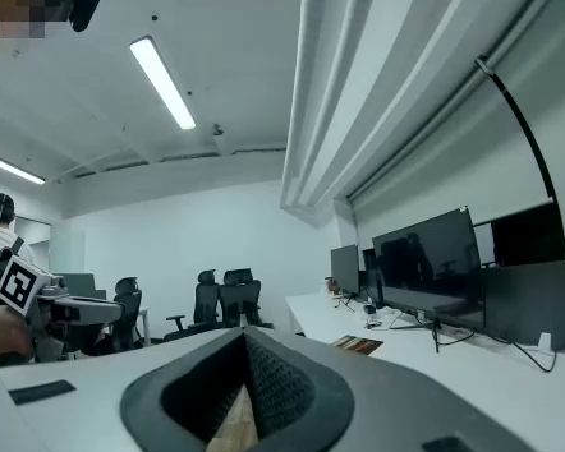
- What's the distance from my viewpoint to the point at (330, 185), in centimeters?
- 230.6 centimeters.
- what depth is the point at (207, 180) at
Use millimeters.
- 3119 millimeters.
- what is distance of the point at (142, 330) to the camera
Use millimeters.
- 2363 millimeters.
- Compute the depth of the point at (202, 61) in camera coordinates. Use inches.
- 65.8 inches.
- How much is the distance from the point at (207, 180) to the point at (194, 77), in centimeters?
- 166.2 centimeters.
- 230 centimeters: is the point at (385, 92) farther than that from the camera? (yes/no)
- No.
